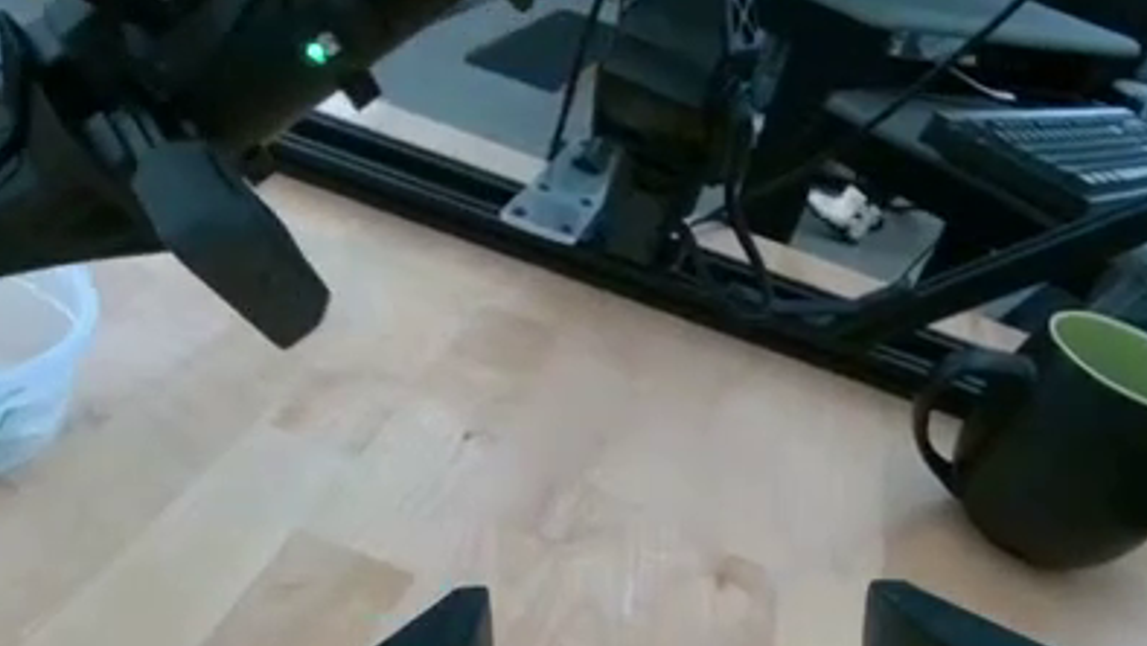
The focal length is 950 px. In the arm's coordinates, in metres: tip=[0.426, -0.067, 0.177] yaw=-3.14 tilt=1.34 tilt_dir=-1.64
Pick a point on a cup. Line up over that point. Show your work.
Cup: at (1093, 426)
Where the gripper would land: below the picture
Error right in the picture: about 0.243 m
Error up in the picture: about 0.268 m
Picture right, in the arm's axes = (cos(yaw), sin(yaw)) = (cos(-3.14), sin(-3.14)) = (-1.000, -0.002)
Picture up, in the arm's axes = (-sin(yaw), cos(yaw)) = (0.002, -1.000)
Move = error right * picture right + error up * picture up = 0.243 * (-1.000, -0.002) + 0.268 * (0.002, -1.000) = (-0.242, -0.268) m
New position = tip + move = (0.426, -0.067) + (-0.242, -0.268) = (0.184, -0.335) m
Length of the move = sqrt((-0.242)^2 + (-0.268)^2) = 0.361 m
Lined up already (within 0.02 m)? 0.361 >= 0.02, so no
